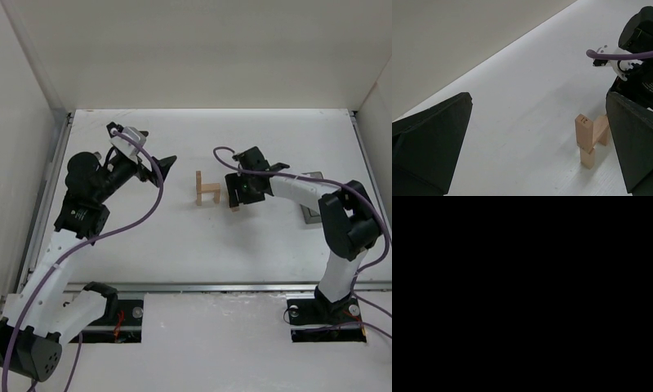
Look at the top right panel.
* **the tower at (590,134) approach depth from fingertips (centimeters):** 6.5
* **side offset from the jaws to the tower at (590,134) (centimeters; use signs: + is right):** 7.5
